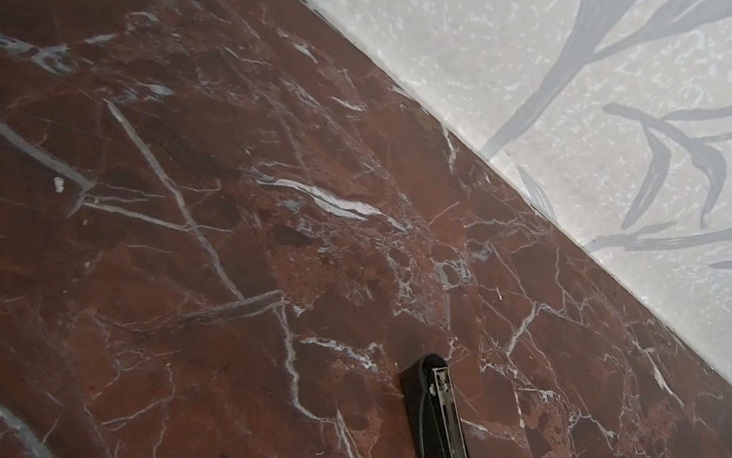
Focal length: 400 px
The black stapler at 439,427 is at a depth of 9.7 inches.
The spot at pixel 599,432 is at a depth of 13.6 inches.
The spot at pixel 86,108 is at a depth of 10.8 inches.
